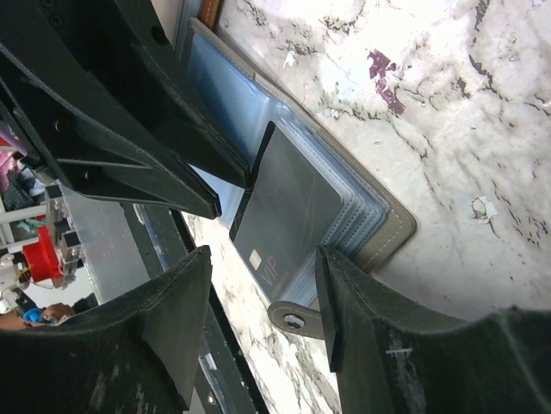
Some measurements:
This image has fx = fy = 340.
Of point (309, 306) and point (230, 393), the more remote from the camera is point (230, 393).
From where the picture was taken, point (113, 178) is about 17.8 cm away.
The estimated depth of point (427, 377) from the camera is 5.0 cm.
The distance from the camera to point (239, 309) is 25.3 cm.
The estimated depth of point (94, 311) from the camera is 8.1 cm.
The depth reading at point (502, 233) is 10.5 cm.
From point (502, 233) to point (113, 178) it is 17.6 cm.
